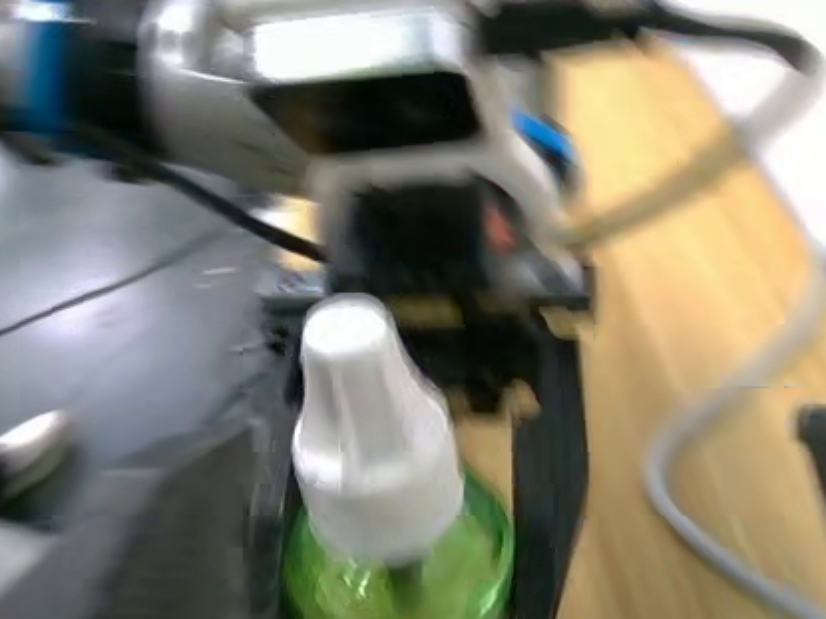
Operator: In top-left-origin pixel coordinates, is the y of the white cap located at (375, 446) minus the y of the bottle located at (401, 546) positive or negative?
Robot: Negative.
Operator: Zoomed in at the top of this image and scrolling down, which of the white cap located at (375, 446) or the bottle located at (401, 546) comes into view first?
Robot: The white cap.
